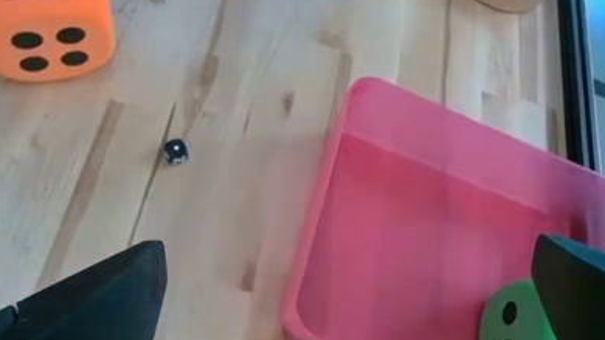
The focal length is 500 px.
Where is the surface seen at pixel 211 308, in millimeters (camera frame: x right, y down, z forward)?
(-60, 91, 337)

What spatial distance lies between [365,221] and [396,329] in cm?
8.4

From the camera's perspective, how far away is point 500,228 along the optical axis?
42.9cm

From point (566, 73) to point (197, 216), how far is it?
409mm

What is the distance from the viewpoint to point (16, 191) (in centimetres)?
32.9

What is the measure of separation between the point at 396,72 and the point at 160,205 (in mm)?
240

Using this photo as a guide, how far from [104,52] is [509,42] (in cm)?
39.2

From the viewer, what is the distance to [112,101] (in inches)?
14.62

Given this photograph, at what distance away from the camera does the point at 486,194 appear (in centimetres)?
43.8

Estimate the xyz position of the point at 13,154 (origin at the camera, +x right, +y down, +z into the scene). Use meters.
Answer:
(-0.190, -0.010, 0.337)

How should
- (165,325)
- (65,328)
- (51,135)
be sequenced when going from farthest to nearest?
(51,135) > (165,325) > (65,328)

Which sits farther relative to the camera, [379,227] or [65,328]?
[379,227]

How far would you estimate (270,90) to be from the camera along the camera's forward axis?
41.4cm

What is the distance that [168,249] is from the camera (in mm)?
343

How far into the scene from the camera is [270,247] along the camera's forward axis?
364mm

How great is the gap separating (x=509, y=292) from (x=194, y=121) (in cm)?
26.3

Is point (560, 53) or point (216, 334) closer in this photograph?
point (216, 334)

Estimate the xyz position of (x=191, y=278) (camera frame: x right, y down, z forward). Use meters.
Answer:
(-0.074, 0.073, 0.340)

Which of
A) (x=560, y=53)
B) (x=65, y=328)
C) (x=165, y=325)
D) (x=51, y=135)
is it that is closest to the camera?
(x=65, y=328)

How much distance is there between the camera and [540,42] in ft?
1.764

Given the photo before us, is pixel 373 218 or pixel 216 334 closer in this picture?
pixel 216 334

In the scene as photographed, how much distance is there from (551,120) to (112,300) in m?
0.504

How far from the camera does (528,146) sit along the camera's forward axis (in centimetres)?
38.7
